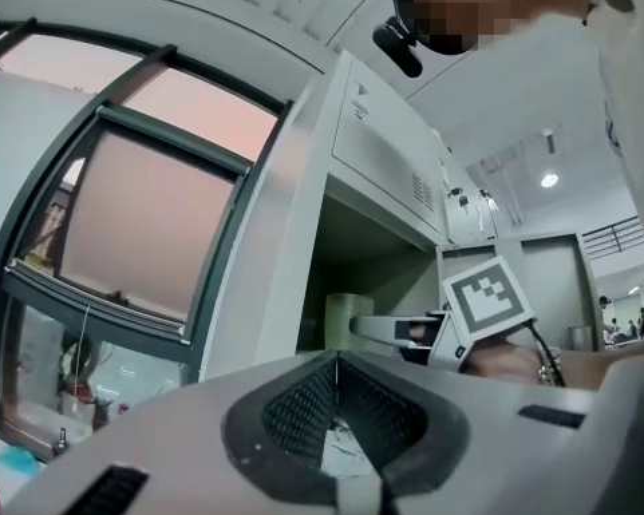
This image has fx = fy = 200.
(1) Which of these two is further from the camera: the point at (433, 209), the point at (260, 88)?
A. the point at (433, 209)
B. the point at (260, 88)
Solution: B.
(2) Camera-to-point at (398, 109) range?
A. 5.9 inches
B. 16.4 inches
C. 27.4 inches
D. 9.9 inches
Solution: B.
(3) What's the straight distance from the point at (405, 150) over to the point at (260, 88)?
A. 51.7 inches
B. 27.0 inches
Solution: A.
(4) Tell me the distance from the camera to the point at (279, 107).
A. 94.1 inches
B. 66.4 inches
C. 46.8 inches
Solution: C.
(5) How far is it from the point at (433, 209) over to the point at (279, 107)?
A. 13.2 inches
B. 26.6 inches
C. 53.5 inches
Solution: C.
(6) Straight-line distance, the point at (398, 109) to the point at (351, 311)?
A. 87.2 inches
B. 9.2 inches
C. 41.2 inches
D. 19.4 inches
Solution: D.
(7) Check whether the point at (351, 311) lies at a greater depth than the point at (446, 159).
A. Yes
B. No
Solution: B.
